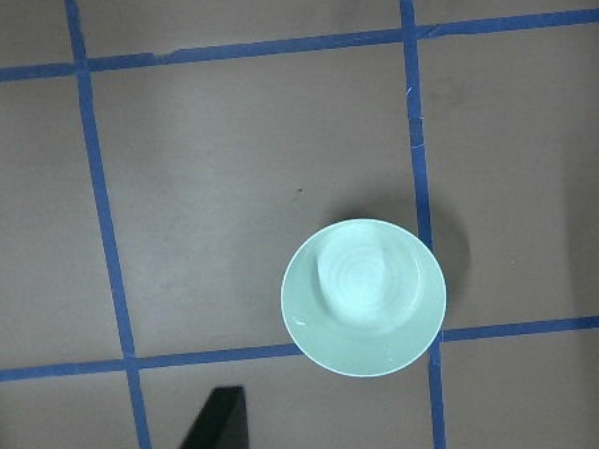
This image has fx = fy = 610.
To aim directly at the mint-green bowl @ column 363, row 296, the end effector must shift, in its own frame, down.
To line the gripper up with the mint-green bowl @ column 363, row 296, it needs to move 3cm to the left.
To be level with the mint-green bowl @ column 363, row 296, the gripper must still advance 32cm.
